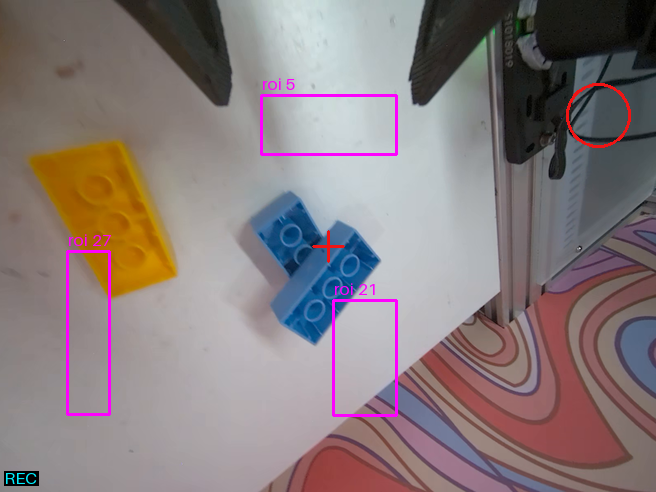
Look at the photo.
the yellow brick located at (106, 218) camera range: 122 mm
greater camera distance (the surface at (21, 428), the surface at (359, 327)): the surface at (359, 327)
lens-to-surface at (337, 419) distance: 283 mm
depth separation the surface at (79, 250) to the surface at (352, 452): 187 mm
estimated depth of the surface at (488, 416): 305 mm
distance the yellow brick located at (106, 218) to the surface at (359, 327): 196 mm
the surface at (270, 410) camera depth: 238 mm
